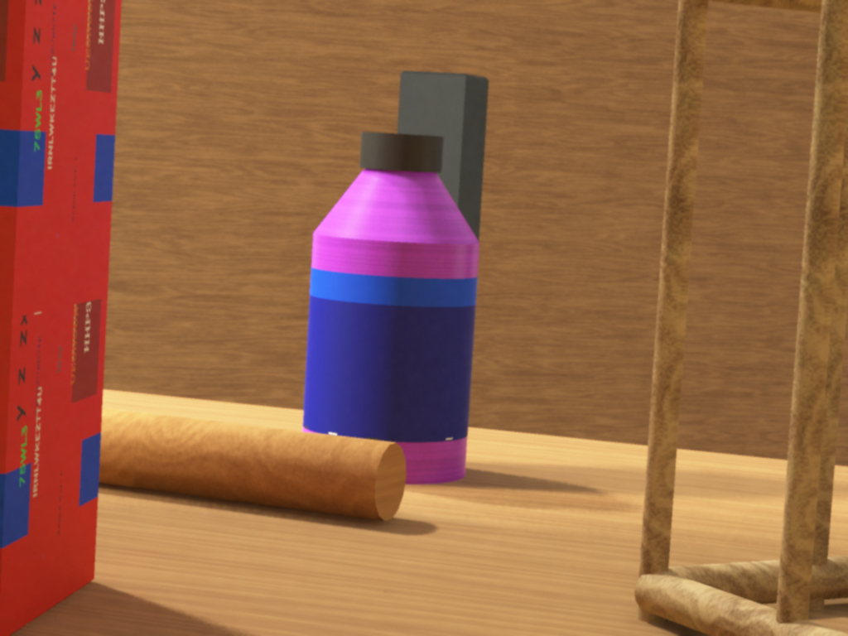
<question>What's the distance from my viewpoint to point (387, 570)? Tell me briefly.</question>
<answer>0.584 meters, roughly.</answer>
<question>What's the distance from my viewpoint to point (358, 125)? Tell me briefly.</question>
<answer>4.227 meters, roughly.</answer>
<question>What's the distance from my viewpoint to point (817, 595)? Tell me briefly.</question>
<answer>0.563 meters, roughly.</answer>
